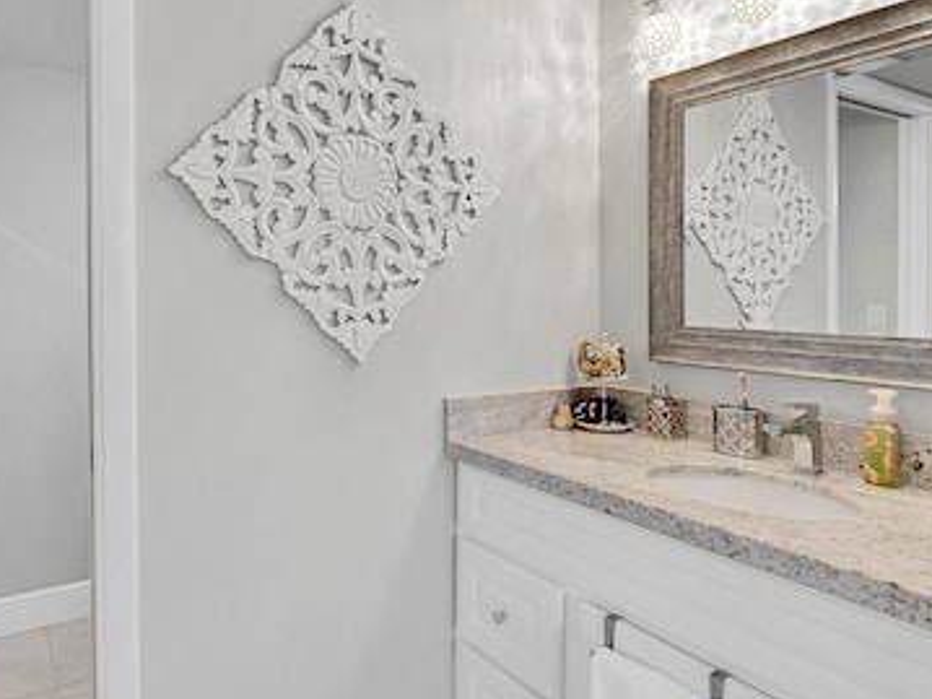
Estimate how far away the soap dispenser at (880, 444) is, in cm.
144.4
